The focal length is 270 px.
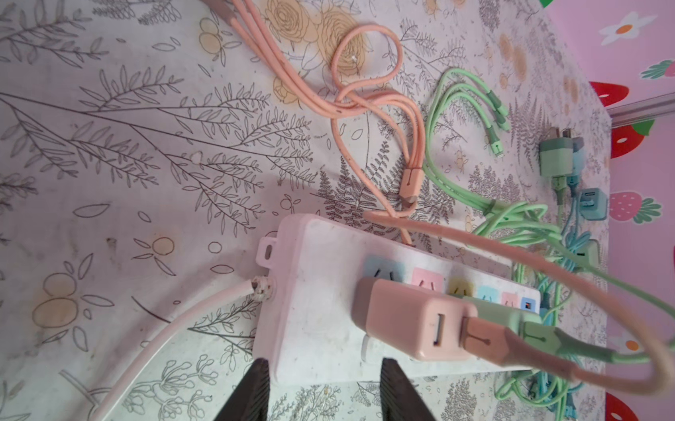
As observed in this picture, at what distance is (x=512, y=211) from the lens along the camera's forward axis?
0.192 metres

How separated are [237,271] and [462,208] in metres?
0.222

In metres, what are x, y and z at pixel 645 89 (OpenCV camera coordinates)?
(0.646, -0.238, 0.602)

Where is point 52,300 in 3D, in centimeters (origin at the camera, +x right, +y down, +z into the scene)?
(-11.1, 3.2, 9.7)

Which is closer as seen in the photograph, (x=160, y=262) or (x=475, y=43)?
(x=160, y=262)

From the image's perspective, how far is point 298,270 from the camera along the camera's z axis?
0.416ft

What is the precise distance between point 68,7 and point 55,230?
8.4 cm

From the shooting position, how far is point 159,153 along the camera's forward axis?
0.397 feet

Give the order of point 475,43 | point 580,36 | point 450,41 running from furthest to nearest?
point 580,36 > point 475,43 > point 450,41

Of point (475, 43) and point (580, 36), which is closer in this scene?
point (475, 43)

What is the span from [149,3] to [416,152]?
0.591ft

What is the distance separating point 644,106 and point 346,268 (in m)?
0.872

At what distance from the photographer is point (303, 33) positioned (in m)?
0.169

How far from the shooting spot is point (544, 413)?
37.6 centimetres

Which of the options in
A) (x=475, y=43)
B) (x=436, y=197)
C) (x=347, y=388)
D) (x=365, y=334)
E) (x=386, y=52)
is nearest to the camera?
(x=365, y=334)

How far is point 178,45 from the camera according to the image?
12.8 centimetres

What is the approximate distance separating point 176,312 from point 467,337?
13.4 cm

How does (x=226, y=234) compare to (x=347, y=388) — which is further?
(x=347, y=388)

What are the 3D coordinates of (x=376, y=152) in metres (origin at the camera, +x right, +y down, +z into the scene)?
(0.028, -0.040, 0.203)

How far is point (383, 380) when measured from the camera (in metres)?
0.088

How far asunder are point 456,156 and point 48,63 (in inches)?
11.05

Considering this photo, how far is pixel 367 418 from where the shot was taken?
18.8 cm

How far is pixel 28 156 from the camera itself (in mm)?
96
